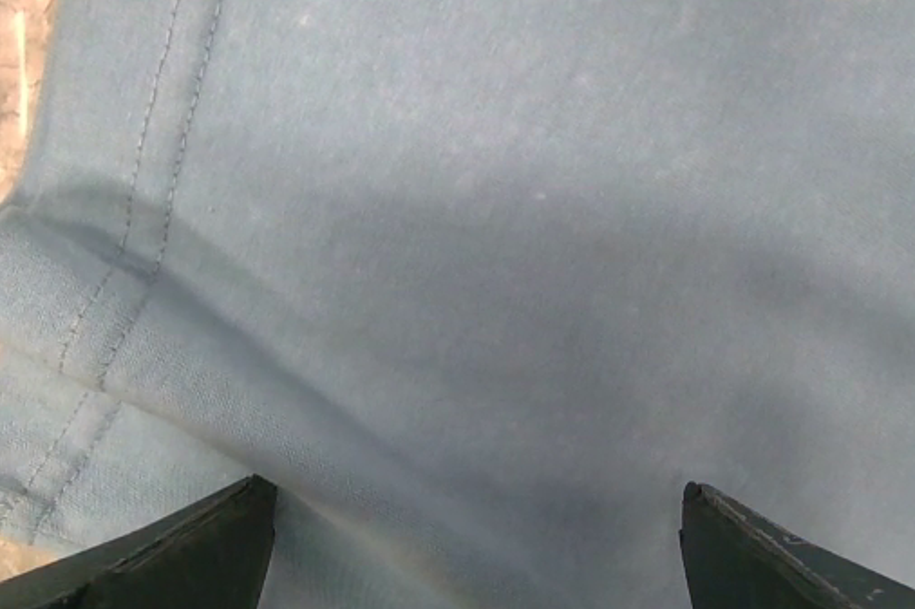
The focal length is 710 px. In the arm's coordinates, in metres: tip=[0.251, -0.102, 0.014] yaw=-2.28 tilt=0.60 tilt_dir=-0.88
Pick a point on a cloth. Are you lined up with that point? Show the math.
Cloth: pixel (483, 261)
Spot straight below the gripper: (473, 483)
Gap right in the image ≈ 0.002 m
Gap up in the image ≈ 0.048 m
Image right, in the arm's axes = (cos(yaw), sin(yaw)) = (cos(-2.28), sin(-2.28)) = (-0.651, -0.759)
Image up, in the arm's axes = (-sin(yaw), cos(yaw)) = (0.759, -0.651)
Move = gap right × image right + gap up × image up = 0.002 × (-0.651, -0.759) + 0.048 × (0.759, -0.651) = (0.035, -0.033) m
Target = tip + move = (0.251, -0.102) + (0.035, -0.033) = (0.286, -0.135) m
Length of the move = √(0.035² + (-0.033)²) = 0.048 m
Lined up (within 0.02 m)? 0.048 ≥ 0.02, so no
